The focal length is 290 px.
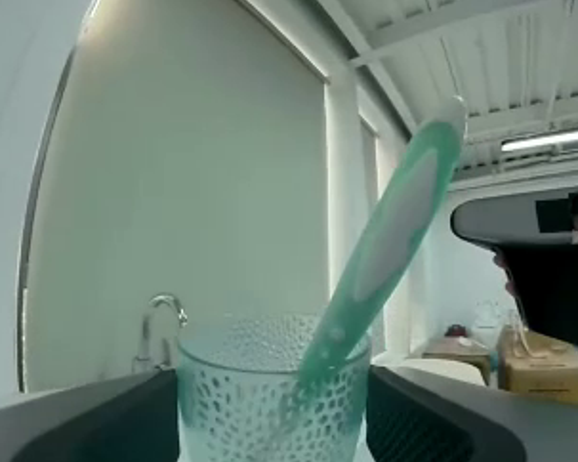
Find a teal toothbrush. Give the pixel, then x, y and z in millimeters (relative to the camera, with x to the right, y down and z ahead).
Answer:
(386, 241), at (23, 2, 66)

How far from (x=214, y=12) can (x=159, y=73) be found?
547 mm

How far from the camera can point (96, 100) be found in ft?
2.36

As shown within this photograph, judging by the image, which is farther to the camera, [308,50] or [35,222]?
[308,50]

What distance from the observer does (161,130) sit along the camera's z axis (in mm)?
902

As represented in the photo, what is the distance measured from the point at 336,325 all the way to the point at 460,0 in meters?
2.45

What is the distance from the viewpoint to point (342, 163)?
1.89 m

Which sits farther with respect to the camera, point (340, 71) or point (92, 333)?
point (340, 71)

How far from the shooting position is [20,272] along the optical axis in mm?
533

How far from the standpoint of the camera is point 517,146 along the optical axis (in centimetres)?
278.3

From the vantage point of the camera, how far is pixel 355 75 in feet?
6.84

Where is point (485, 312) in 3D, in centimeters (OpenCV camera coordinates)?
(279.9, 116.1, 357.7)

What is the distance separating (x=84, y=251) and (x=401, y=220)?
840 mm

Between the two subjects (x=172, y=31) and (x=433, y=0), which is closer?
(x=172, y=31)

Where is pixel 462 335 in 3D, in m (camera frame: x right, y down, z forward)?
(2.482, 1.491, 3.640)

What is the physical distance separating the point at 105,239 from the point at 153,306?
0.979 feet

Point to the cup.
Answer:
[269, 432]

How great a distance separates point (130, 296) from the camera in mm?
765

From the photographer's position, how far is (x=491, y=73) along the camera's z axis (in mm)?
2194
